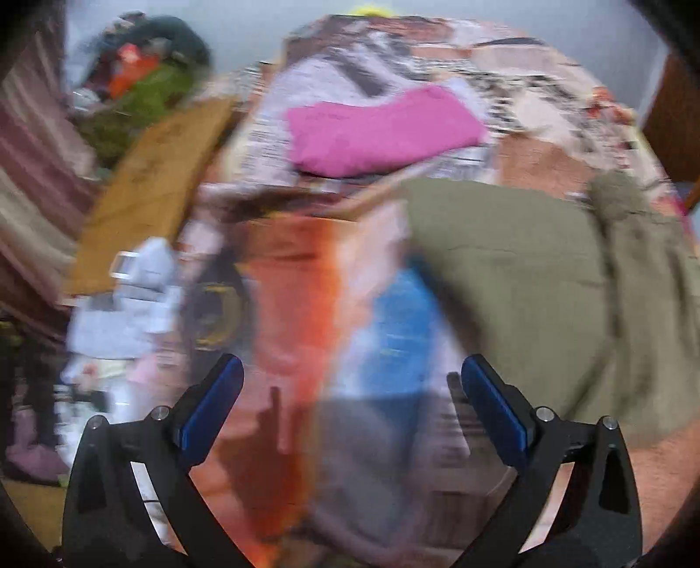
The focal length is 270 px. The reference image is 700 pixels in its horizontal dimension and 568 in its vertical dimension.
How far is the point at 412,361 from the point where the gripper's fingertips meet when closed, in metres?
0.034

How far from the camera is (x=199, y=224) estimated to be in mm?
260

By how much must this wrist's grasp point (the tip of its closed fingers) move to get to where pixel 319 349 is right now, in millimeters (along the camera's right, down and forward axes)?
(-22, 13, 56)

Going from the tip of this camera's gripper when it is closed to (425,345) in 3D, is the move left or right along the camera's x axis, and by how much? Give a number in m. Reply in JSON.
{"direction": "right", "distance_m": 0.041}

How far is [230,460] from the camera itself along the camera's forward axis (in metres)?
0.133

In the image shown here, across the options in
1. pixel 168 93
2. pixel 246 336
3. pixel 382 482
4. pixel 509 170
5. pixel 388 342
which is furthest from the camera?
pixel 168 93

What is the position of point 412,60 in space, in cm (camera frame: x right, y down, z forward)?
(12.5, -45.1, 39.7)

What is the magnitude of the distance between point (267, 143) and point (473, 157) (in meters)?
0.263

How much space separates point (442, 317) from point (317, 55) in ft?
1.830

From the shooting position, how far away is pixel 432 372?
0.127 metres

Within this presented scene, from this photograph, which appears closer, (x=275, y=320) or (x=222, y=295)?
(x=275, y=320)

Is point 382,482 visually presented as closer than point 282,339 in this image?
Yes

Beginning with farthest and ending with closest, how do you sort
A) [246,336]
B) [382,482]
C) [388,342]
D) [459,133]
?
1. [459,133]
2. [246,336]
3. [388,342]
4. [382,482]

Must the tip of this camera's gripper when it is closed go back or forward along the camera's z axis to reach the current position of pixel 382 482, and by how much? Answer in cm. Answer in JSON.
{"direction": "back", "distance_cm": 3.0}

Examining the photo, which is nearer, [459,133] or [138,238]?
[459,133]

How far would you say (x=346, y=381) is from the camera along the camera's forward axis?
5.39 inches

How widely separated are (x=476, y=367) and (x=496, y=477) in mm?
51

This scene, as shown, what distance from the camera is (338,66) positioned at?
0.389 m

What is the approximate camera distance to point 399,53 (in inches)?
15.65

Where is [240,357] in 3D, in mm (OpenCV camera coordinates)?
(-80, 54, 178)

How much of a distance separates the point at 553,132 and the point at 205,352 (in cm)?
42.7

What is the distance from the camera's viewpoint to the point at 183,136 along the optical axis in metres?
0.431

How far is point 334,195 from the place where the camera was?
249 mm

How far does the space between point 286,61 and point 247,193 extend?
463 millimetres

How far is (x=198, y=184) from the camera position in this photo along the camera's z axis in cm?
38.2

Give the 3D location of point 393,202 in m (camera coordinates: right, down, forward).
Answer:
(0.041, -0.077, 0.253)

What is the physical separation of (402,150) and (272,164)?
0.485 feet
